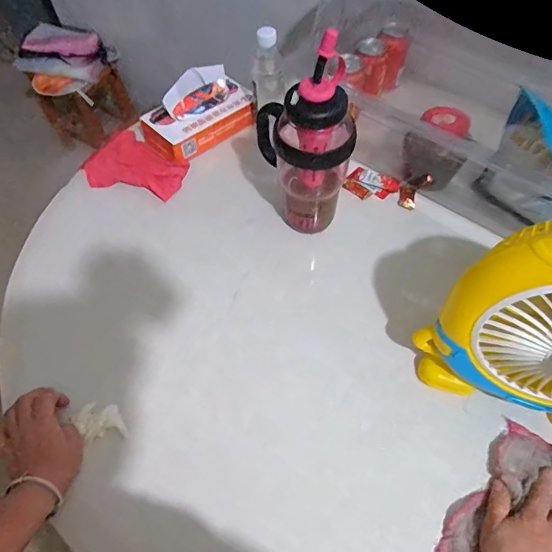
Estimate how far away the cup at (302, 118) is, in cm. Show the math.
Edge pixels: (331, 27), (302, 232)
True span ≈ 29.5 cm
Span in the image = √((331 - 302)² + (232 - 27)²) = 207 px
Focal length ≈ 440 px
Depth = focal length · true span / span in the image = 440 · 29.5 / 207 = 62.7 cm
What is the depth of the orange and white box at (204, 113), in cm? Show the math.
Edge pixels: (234, 80), (163, 154)
True span ≈ 19.1 cm
Span in the image = √((234 - 163)² + (154 - 80)²) = 103 px
Depth = focal length · true span / span in the image = 440 · 19.1 / 103 = 81.6 cm
